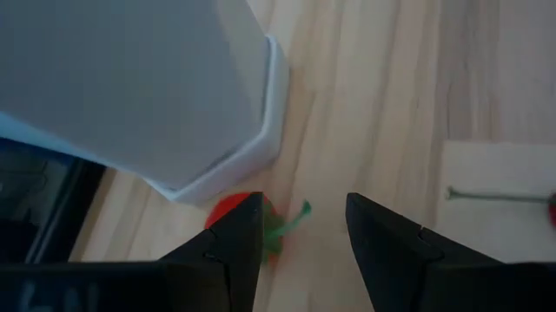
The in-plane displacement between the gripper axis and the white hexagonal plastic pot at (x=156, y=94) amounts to 0.056 m left and 0.042 m up.
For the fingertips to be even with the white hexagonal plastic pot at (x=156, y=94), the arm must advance 0.009 m.
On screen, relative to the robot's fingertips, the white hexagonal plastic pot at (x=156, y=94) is higher.
